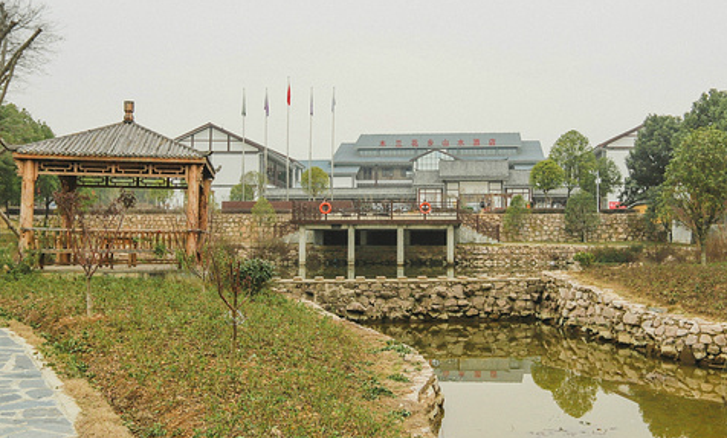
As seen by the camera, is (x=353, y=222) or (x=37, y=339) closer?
(x=37, y=339)

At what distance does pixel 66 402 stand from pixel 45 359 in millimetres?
1723

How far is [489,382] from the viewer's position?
9780mm

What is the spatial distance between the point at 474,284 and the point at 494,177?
25.2 meters

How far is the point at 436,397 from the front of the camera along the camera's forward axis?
7.45 meters

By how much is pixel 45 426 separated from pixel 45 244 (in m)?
9.98

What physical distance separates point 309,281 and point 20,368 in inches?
384

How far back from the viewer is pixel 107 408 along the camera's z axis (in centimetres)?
551

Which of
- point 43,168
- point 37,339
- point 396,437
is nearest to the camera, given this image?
point 396,437

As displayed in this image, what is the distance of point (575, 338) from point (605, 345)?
3.92ft

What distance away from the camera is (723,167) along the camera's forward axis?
54.1ft

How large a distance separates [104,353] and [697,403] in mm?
7969

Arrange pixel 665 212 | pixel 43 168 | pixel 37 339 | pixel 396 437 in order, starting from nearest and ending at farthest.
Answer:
pixel 396 437 < pixel 37 339 < pixel 43 168 < pixel 665 212

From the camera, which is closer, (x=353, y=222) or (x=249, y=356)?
(x=249, y=356)

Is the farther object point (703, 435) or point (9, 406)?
point (703, 435)

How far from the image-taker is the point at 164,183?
14726 millimetres

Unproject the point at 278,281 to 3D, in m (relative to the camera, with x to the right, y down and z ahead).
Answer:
(-2.07, 1.57, 14.60)

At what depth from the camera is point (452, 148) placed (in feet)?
172

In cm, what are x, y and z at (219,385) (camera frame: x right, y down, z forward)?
(-141, 165, 585)

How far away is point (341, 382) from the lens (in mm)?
6367

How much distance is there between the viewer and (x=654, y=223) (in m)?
29.0

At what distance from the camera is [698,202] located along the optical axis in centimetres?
1694

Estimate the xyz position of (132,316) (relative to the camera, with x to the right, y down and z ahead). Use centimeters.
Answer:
(-329, 140, 861)
